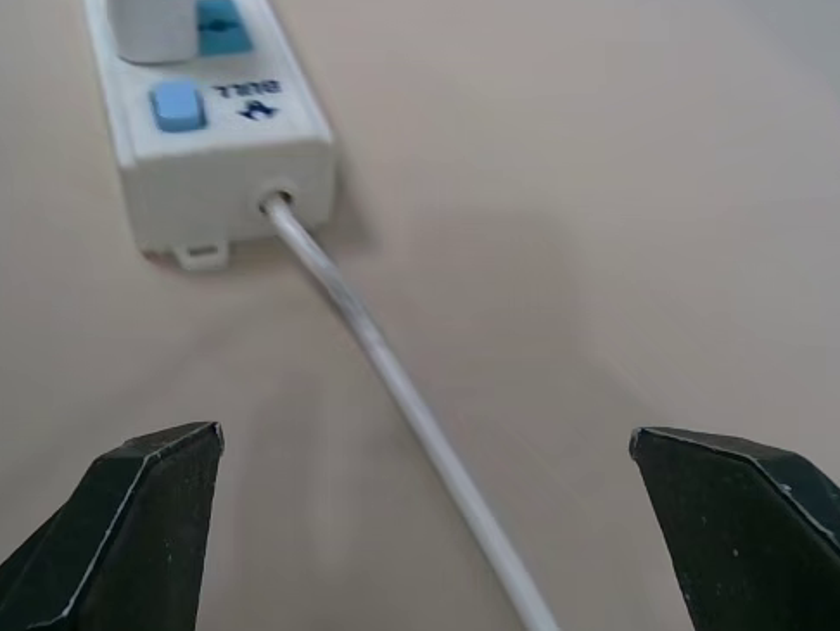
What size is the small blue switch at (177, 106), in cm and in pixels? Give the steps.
Real size ≈ 1.3 cm
Endpoints: (152, 110), (203, 102)
Size in pixels = √((203 − 152)² + (110 − 102)²) = 52 px
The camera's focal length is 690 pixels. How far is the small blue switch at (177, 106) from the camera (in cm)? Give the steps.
Distance = focal length × real size ÷ size in pixels = 690 × 1.3 ÷ 52 = 17.2 cm
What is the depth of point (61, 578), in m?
0.061
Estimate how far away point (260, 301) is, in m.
0.198
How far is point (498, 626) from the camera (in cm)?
14.6
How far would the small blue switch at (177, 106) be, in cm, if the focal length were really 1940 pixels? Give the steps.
Distance = focal length × real size ÷ size in pixels = 1940 × 1.3 ÷ 52 = 48.5 cm
